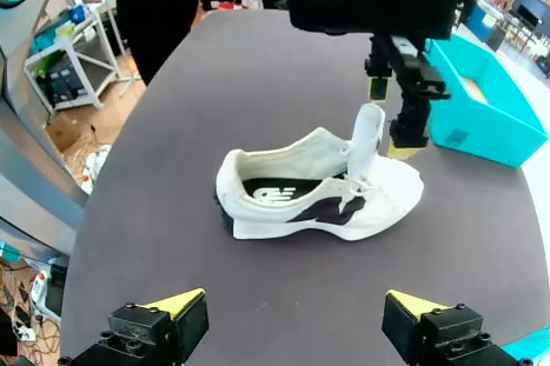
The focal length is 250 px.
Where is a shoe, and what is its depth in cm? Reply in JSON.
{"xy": [315, 192], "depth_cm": 26.0}
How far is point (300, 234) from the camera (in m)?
0.34
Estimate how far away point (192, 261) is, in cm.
30.9
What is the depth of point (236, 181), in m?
0.26
